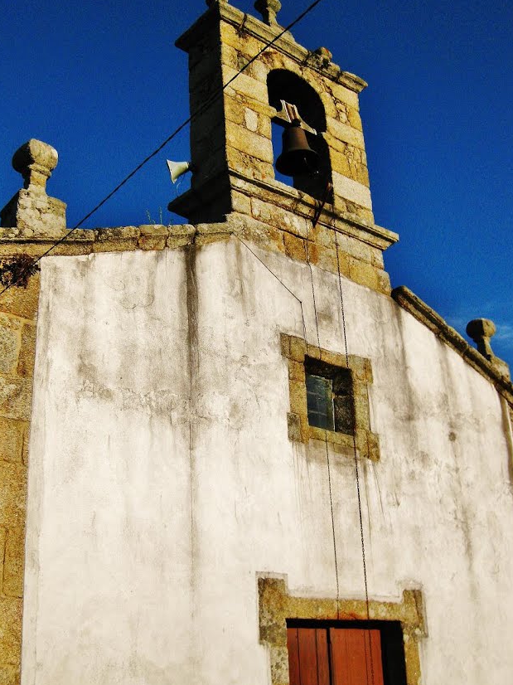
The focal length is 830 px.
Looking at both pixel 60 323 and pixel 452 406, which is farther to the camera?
pixel 452 406

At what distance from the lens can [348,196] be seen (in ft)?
25.2

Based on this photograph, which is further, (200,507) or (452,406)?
(452,406)

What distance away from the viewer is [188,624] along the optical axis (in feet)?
16.8

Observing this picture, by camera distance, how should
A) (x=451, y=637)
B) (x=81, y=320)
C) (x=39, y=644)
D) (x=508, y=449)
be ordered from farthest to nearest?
(x=508, y=449) → (x=451, y=637) → (x=81, y=320) → (x=39, y=644)

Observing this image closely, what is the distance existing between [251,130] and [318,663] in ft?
14.0

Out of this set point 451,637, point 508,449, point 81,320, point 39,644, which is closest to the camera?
point 39,644

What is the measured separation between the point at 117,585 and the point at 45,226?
7.82ft

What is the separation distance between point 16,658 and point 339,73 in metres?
6.02

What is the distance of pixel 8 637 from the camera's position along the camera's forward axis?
4462 millimetres

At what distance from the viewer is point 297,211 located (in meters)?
7.13

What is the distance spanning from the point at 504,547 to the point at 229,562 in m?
3.03

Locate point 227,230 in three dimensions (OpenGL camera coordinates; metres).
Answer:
(-0.22, 0.87, -6.41)

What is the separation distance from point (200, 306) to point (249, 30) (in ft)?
9.53

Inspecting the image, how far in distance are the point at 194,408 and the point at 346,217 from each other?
2.66 metres

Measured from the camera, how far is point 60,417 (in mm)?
5076

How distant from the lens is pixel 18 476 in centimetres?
480

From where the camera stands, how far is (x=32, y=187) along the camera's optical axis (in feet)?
18.5

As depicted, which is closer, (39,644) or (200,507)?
(39,644)

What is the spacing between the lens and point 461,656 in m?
6.56

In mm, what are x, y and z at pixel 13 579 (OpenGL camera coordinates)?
(-1345, -1311, -4574)

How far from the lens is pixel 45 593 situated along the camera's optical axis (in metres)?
4.66

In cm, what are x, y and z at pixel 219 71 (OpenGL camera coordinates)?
(-32, 232, -708)
